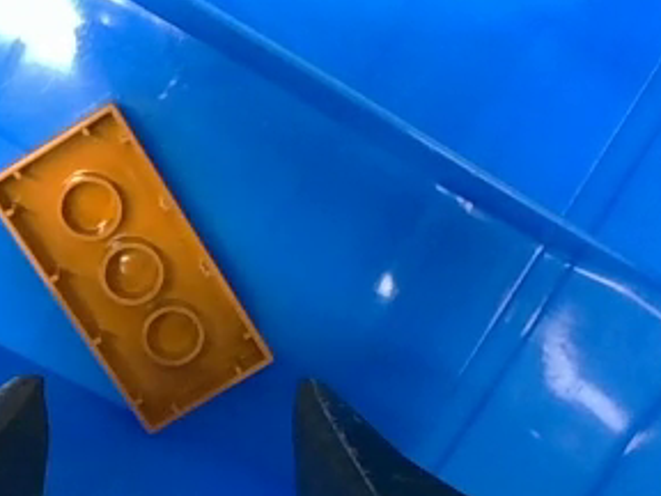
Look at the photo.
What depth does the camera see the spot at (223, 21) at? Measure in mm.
145 mm
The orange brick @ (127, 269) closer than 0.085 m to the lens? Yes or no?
no
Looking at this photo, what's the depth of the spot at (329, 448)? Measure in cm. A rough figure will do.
11 cm
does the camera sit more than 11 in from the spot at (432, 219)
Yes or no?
no
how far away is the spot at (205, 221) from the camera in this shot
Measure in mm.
195 mm
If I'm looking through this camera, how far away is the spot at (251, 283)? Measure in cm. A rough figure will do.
20 cm
